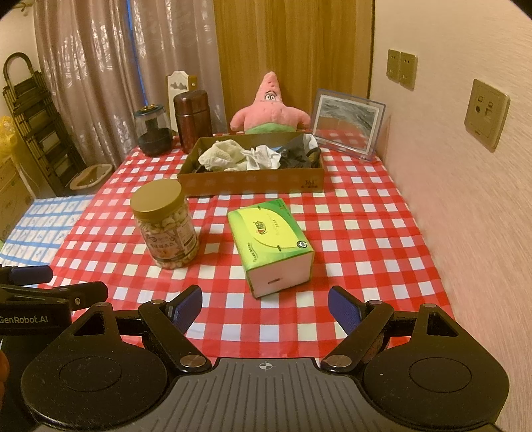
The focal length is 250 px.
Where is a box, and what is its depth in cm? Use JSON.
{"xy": [276, 252], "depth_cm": 33.4}
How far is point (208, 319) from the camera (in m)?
0.354
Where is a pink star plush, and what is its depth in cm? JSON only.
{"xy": [266, 114], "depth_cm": 66.0}
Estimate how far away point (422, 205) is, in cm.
45.8
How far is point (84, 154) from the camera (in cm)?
182.7
